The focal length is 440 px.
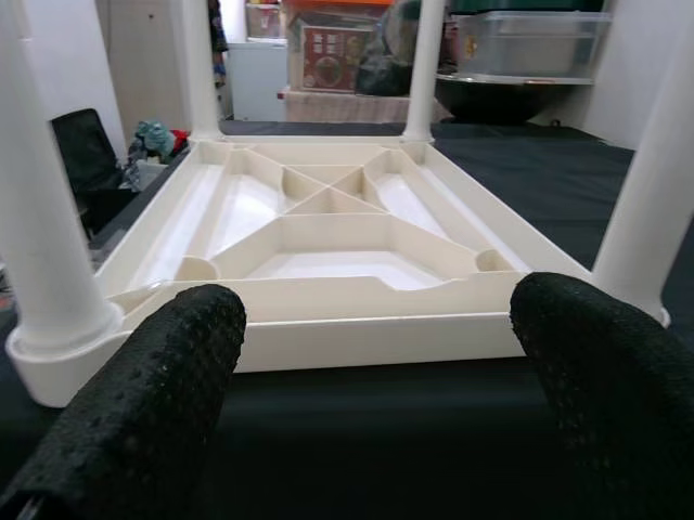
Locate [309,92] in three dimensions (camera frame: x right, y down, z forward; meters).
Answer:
(-0.125, -0.490, 1.316)

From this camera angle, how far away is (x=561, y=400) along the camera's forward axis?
83mm

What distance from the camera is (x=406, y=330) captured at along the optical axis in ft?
0.78

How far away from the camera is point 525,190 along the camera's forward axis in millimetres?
584

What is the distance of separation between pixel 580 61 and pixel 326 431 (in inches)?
41.55

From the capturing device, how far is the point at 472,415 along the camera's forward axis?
0.765 ft

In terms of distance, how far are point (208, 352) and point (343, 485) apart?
175 mm

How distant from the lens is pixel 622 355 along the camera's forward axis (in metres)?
0.07

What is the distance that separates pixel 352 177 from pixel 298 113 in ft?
2.97

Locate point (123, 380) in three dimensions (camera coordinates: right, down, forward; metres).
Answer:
(-0.032, 0.017, 0.062)

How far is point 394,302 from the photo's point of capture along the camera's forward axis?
273 mm

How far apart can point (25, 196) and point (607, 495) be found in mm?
220

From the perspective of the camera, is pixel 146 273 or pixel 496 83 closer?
pixel 146 273

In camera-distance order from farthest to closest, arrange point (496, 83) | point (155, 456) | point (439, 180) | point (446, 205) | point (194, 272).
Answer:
point (496, 83), point (439, 180), point (446, 205), point (194, 272), point (155, 456)

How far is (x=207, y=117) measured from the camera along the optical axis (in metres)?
0.61

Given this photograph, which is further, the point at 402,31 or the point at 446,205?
the point at 402,31

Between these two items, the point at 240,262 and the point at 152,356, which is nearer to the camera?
the point at 152,356

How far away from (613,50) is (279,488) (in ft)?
3.49

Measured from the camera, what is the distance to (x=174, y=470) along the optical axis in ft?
0.22

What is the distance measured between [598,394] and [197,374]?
6.7cm

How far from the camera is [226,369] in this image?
0.09 metres

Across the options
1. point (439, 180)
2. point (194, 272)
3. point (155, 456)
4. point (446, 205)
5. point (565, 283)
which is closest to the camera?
point (155, 456)

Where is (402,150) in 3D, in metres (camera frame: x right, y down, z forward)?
(0.075, -0.157, 0.648)
